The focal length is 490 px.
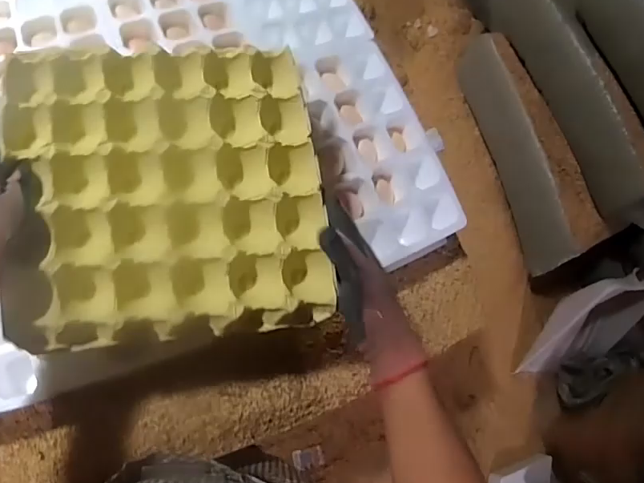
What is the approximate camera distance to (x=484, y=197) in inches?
62.36

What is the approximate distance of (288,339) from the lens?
585 millimetres

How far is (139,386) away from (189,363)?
6.4 cm

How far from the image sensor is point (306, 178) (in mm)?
465

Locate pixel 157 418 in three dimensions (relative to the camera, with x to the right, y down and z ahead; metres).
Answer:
(-0.175, 0.207, 0.517)

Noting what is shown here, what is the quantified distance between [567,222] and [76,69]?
1317mm

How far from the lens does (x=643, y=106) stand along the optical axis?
105.3 cm

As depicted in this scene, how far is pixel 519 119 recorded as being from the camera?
4.529 feet

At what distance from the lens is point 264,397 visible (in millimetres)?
570

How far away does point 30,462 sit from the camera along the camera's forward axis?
46.5 centimetres

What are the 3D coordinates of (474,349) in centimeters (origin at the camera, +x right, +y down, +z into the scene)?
(51.8, 35.8, 155.1)

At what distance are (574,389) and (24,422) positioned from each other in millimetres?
1653

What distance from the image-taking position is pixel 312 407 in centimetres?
60.6

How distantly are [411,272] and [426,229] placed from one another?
0.074 m

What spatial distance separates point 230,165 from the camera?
45.5 centimetres

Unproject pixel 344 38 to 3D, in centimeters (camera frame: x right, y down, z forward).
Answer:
(4.3, -28.4, 66.5)

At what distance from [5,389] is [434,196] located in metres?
0.582
